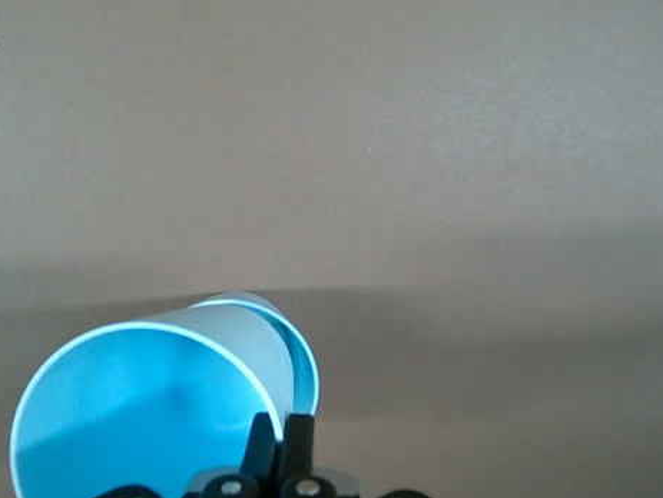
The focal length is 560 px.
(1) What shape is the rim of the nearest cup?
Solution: Round
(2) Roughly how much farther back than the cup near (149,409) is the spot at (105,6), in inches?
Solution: 3.2
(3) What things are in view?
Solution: Two blue cups, black gripper fingers, a plain greyish-brown surface
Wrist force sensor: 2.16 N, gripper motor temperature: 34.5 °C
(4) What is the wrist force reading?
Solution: 2.16 N
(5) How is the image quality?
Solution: The image is somewhat soft and grainy, with dim lighting and soft shadows.
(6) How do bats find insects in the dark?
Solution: Many bats use echolocation, making high-pitched calls and listening for the echoes.
